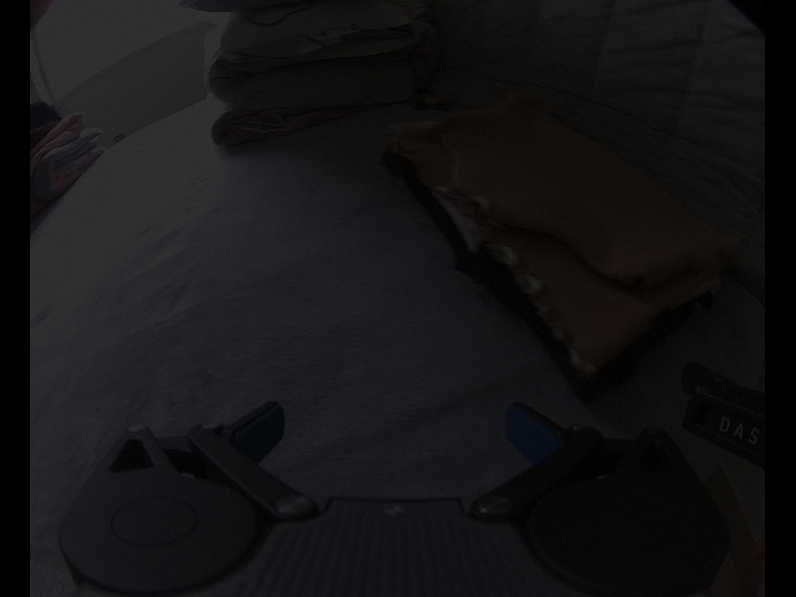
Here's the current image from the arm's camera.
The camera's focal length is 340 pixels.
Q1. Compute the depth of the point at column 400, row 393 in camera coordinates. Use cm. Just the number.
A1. 23.8

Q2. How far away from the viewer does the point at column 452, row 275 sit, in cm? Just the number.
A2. 30.9

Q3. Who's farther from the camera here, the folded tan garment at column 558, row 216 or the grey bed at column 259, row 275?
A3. grey bed

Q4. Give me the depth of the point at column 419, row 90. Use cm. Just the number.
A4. 66.2

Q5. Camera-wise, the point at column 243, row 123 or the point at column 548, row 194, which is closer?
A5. point at column 548, row 194

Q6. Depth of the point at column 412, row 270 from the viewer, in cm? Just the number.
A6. 31.5

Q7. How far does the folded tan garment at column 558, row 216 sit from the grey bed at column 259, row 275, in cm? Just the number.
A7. 28.6

